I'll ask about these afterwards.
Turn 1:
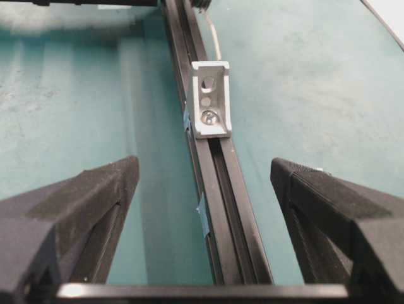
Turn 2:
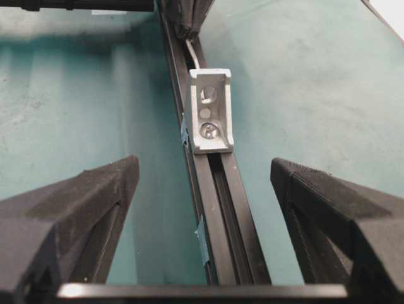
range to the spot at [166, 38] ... 0.259 meters.
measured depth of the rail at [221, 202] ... 0.169 meters.
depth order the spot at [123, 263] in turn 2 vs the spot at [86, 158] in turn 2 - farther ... The spot at [86, 158] in turn 2.
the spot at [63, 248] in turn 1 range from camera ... 0.097 meters.
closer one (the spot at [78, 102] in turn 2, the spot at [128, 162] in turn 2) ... The spot at [128, 162] in turn 2.
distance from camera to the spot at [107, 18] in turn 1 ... 0.336 meters.
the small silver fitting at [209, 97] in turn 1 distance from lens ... 0.211 meters.
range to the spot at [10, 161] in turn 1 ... 0.225 meters.
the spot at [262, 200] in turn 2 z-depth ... 0.216 meters.
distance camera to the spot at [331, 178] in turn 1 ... 0.130 meters.
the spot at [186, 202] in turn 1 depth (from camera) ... 0.219 meters.
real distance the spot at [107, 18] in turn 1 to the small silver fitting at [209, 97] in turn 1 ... 0.170 meters.
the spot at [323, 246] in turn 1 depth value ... 0.131 meters.
